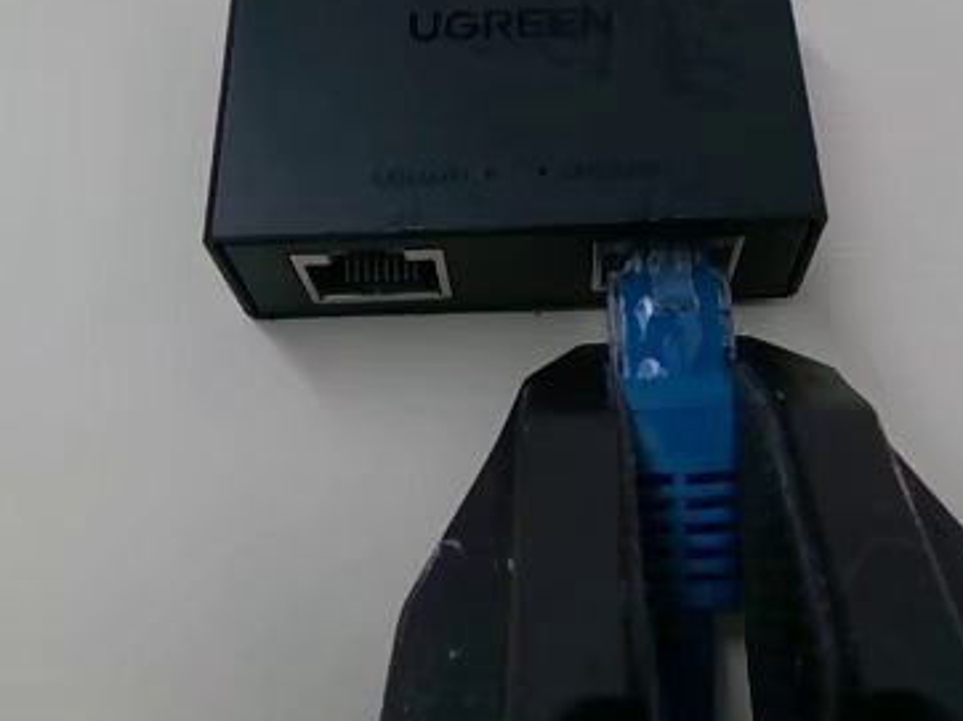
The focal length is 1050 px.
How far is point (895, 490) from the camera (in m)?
0.07
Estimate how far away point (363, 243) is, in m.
0.10
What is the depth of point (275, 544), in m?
0.10
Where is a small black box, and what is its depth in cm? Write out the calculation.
Position in the image: (506, 70)
Endpoints: (222, 93), (802, 74)
Size in pixels = √((802 - 222)² + (93 - 74)²) = 580 px
True size ≈ 5.7 cm
Distance from the camera = focal length × true size / size in pixels = 1050 × 5.7 / 580 = 10.3 cm
